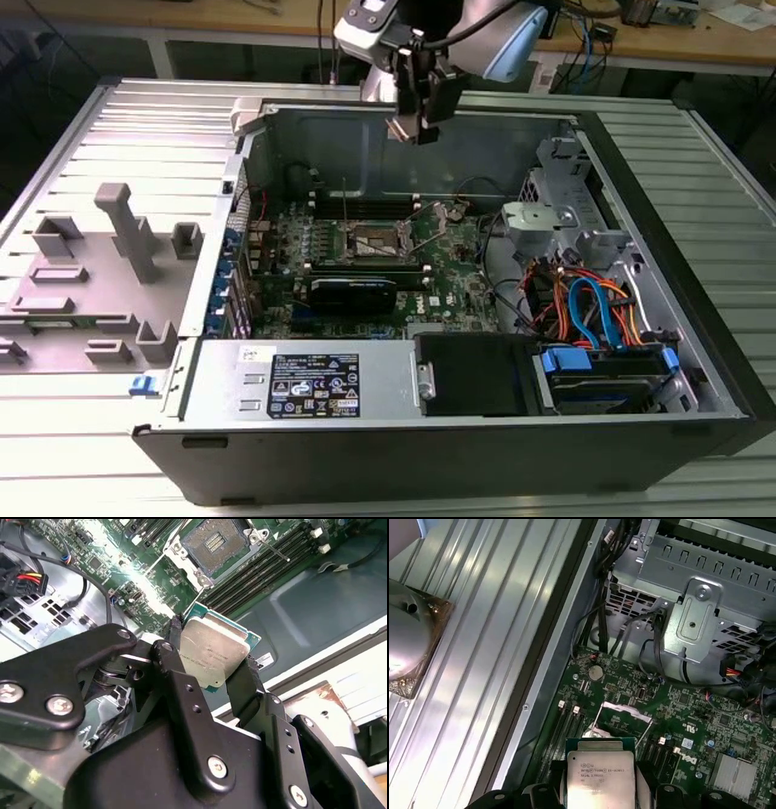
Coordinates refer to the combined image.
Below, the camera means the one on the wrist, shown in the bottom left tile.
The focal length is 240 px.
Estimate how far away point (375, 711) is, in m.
0.456
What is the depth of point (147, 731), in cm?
7.1
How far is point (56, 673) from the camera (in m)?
0.069
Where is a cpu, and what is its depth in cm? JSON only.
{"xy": [212, 654], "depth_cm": 14.6}
